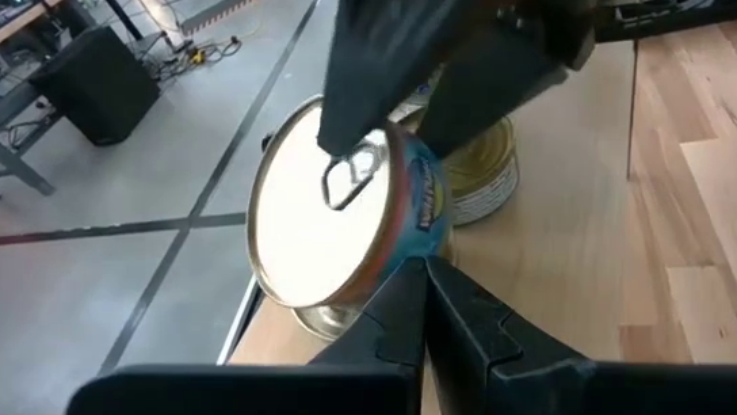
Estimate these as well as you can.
### Give the depth of point 31,380 relative to the camera. Answer in millimetres.
approximately 1868 millimetres

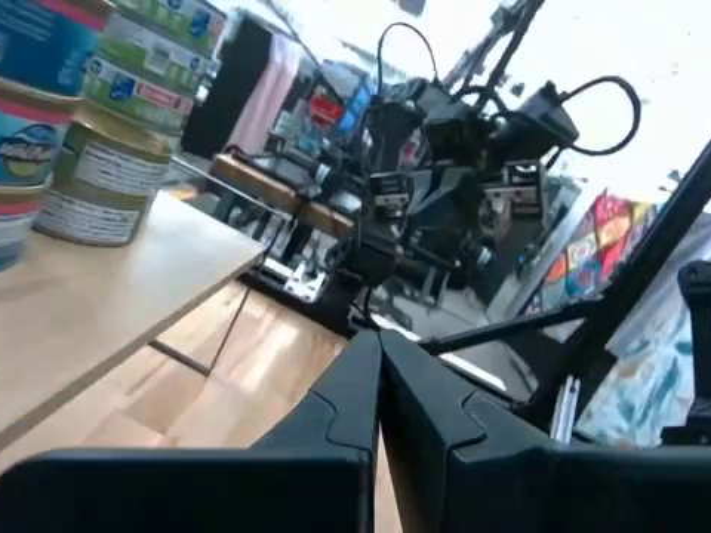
### Give the depth of point 573,42 relative to the camera. Answer in millimetres.
approximately 4032 millimetres

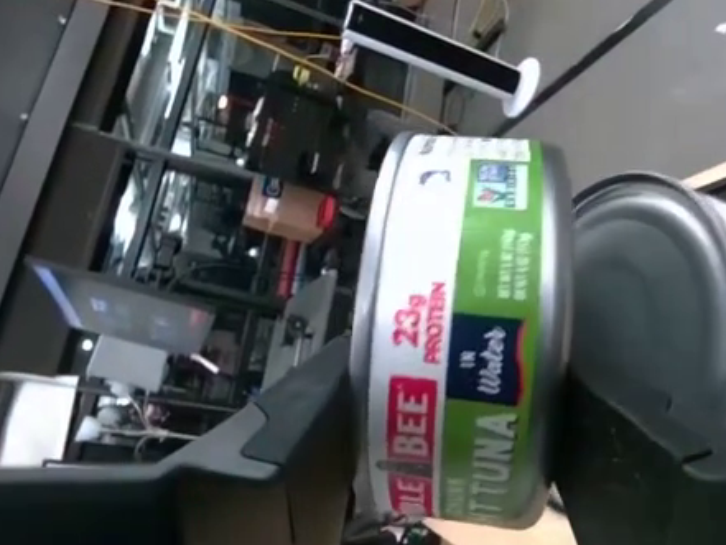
### Give the depth of point 223,135 relative to the camera. Answer in millimetres.
approximately 3721 millimetres

